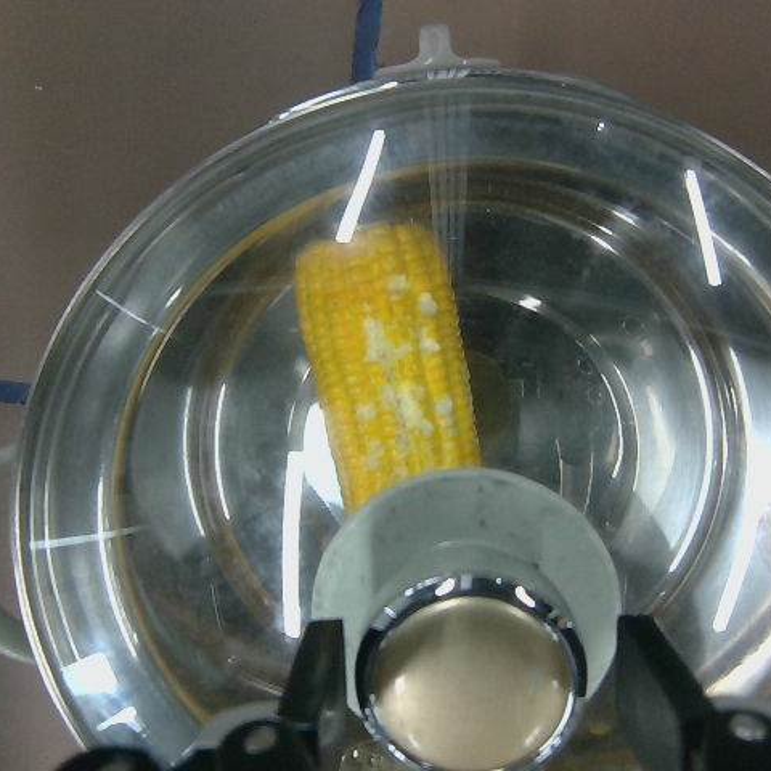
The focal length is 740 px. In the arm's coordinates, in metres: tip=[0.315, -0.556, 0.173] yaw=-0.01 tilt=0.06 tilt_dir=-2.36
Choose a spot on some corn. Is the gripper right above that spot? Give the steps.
Corn: at (379, 325)
Going straight down, the gripper lands at: (480, 659)
Gap right in the image ≈ -0.028 m
Gap up in the image ≈ 0.068 m
Image right, in the arm's axes = (cos(yaw), sin(yaw)) = (cos(-0.01), sin(-0.01)) = (1.000, -0.010)
Image up, in the arm's axes = (-sin(yaw), cos(yaw)) = (0.010, 1.000)
Move = gap right × image right + gap up × image up = -0.028 × (1.000, -0.010) + 0.068 × (0.010, 1.000) = (-0.027, 0.068) m
Goal = tip + move = (0.315, -0.556) + (-0.027, 0.068) = (0.288, -0.488) m
Distance to move = √((-0.027)² + 0.068²) = 0.073 m
Lined up (within 0.02 m)? 0.073 ≥ 0.02, so no
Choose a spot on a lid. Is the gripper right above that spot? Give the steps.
Lid: at (686, 365)
Going straight down, the gripper lands at: (480, 659)
Gap right in the image ≈ 0.075 m
Gap up in the image ≈ 0.051 m
Image right, in the arm's axes = (cos(yaw), sin(yaw)) = (cos(-0.01), sin(-0.01)) = (1.000, -0.010)
Image up, in the arm's axes = (-sin(yaw), cos(yaw)) = (0.010, 1.000)
Move = gap right × image right + gap up × image up = 0.075 × (1.000, -0.010) + 0.051 × (0.010, 1.000) = (0.076, 0.050) m
Goal = tip + move = (0.315, -0.556) + (0.076, 0.050) = (0.391, -0.506) m
Distance to move = √(0.076² + 0.050²) = 0.091 m
Lined up (within 0.02 m)? 0.091 ≥ 0.02, so no
